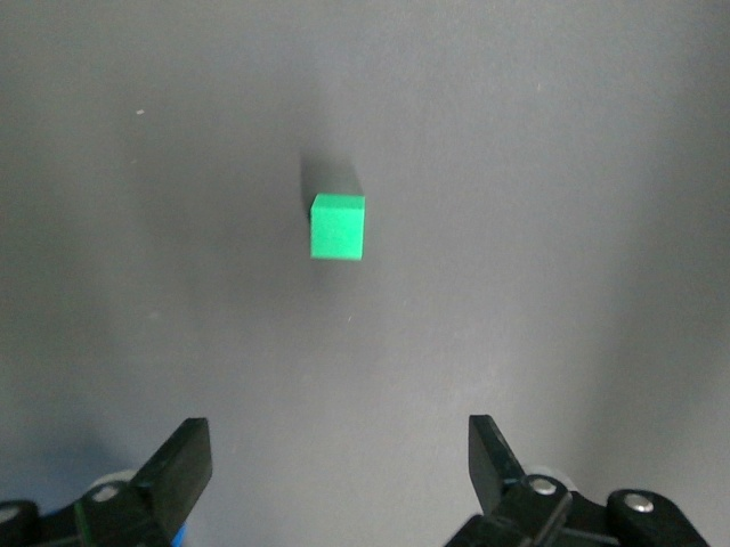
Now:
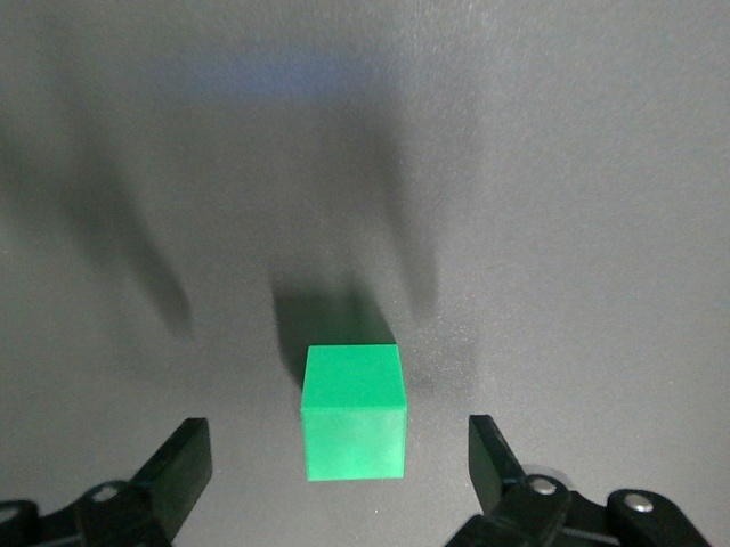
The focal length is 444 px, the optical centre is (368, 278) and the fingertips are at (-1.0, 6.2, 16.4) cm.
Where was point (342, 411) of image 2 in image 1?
[331, 211]
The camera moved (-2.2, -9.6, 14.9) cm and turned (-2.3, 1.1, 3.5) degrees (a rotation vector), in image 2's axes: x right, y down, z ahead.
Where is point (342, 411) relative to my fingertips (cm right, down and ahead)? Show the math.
Match in image 1: (331, 211)
Lens distortion: small
Corrected for the turn = (331, 211) rotated by (2.3, -1.1, -3.5) degrees = (318, 195)
Disparity in y = 195 - 411 = -216 px
Pixels from centre = 195 - 278 = -83 px
Depth = (focal length * move down - pixels from centre * move ahead) / disparity = (444 * (-9.6) - (-83) * 14.9) / (-216) = (-4262.4 - (-1236.7)) / (-216) = -3025.7 / (-216) = 14.0 cm
Right of the camera = (x - centre x) * depth / focal length = (342 - 368) * 14.0 / 444 = -0.8 cm
Down from the camera = (y - centre y) * depth / focal length = (411 - 278) * 14.0 / 444 = 4.2 cm
Offset = (right, down, depth) - fingertips = (-0.8, 4.2, 14.0) - (-1.0, 6.2, 16.4) = (0.2, -2.0, -2.4) cm
Between the fingers? no
